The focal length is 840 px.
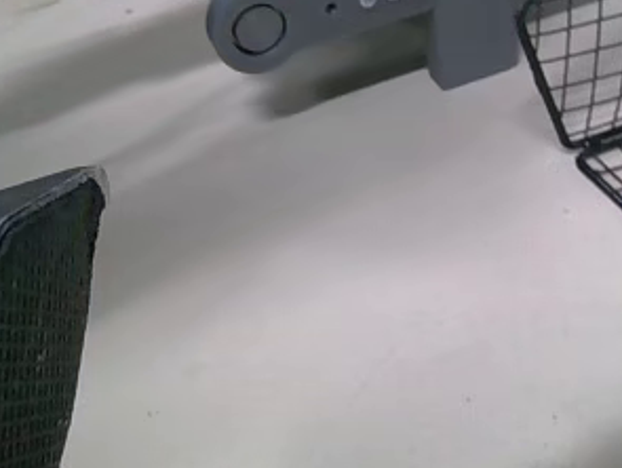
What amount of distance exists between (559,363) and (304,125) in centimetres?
16.4

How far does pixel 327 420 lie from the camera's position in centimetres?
24.9

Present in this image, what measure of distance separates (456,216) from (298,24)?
3.86 inches

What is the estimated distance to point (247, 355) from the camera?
272mm

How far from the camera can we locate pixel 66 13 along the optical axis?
0.507 meters

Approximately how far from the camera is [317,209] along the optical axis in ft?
1.056

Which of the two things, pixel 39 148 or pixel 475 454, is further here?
pixel 39 148

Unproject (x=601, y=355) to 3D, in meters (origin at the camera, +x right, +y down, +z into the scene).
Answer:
(0.086, 0.036, 0.249)

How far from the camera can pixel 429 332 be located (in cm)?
26.7

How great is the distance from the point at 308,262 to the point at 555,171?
101 millimetres

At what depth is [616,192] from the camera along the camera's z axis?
0.297 m

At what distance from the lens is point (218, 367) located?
0.270 metres

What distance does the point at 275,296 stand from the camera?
0.290 metres

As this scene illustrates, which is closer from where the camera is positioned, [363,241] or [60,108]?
[363,241]

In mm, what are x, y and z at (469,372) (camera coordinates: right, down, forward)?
(47, 41, 252)

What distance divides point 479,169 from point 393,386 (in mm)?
109

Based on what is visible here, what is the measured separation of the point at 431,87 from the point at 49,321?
31.0cm

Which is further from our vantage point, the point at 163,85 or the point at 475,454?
the point at 163,85

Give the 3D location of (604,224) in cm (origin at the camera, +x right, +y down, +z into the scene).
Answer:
(10.3, -0.3, 28.9)

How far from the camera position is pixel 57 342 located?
0.087 metres

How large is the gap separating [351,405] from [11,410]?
18.4 centimetres
